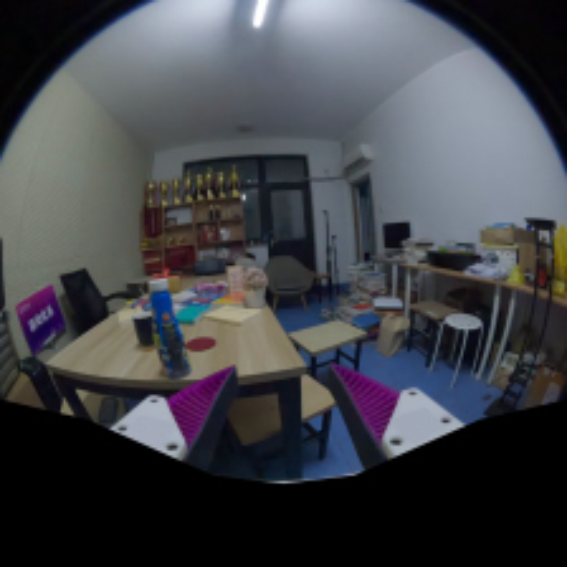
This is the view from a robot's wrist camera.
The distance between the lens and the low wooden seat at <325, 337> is 1.26 metres.
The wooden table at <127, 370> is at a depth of 0.40 metres.
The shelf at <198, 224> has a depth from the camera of 3.44 metres.
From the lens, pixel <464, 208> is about 1.41 metres away.
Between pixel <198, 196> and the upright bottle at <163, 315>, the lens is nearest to the upright bottle at <163, 315>.
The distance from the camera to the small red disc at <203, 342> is 0.59 metres.
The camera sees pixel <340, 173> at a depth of 3.97 metres.
